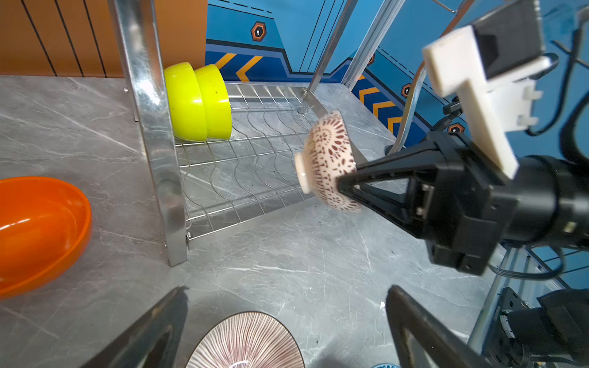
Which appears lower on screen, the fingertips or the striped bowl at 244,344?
the striped bowl at 244,344
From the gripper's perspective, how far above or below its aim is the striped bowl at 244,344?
down 159mm
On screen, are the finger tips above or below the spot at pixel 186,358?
above
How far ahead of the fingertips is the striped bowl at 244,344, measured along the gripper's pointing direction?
61mm
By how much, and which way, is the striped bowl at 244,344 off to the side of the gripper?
left 46mm
